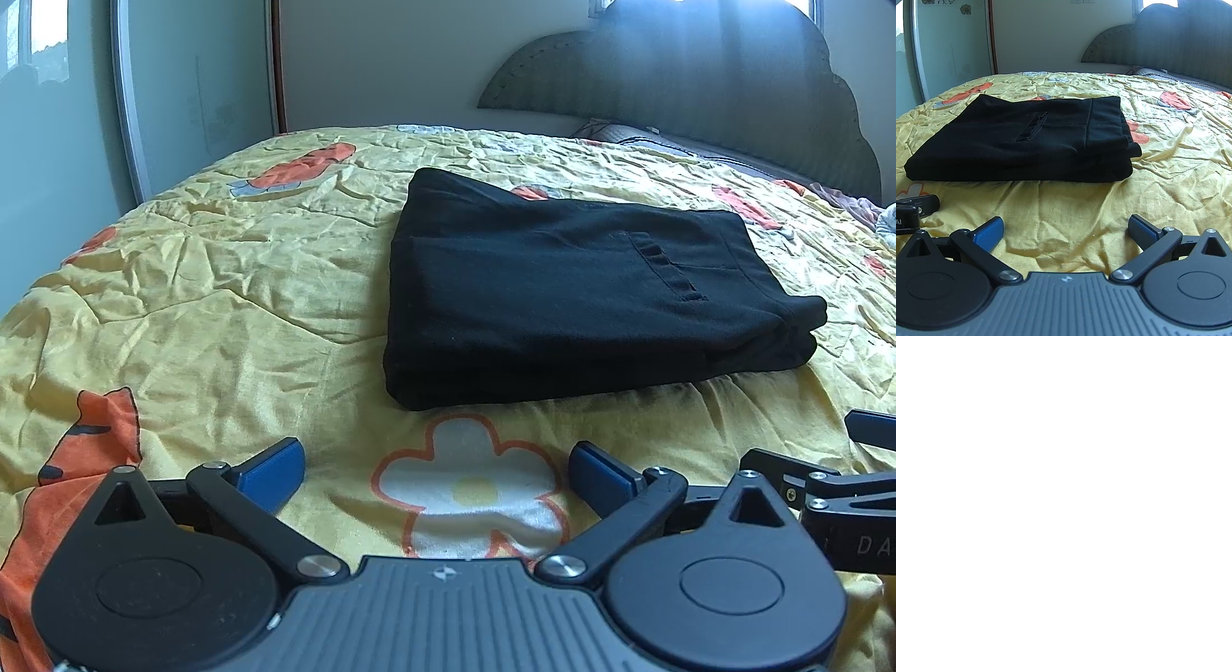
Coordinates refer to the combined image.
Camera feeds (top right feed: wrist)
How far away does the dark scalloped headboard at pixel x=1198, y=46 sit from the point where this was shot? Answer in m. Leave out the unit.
0.905

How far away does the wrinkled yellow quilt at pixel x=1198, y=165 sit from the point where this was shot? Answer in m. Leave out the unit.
0.181

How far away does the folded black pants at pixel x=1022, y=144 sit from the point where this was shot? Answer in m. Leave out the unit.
0.183

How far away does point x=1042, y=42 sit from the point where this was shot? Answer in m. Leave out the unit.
1.252

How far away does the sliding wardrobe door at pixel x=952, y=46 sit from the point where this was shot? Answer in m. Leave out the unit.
0.969

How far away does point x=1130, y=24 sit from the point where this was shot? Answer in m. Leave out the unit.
1.006

